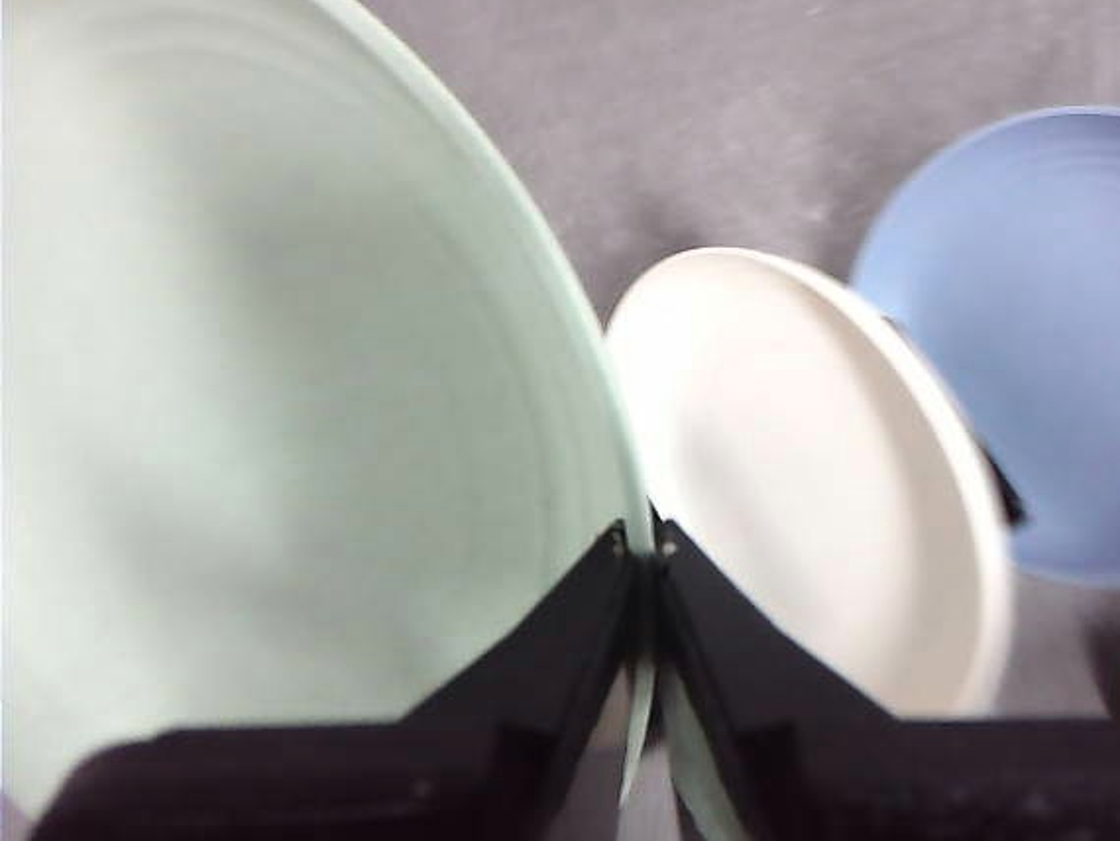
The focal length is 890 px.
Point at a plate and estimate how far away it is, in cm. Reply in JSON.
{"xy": [1064, 260], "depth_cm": 38.3}
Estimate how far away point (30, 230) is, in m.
0.163
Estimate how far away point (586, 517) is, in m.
0.153
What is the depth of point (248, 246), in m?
0.162
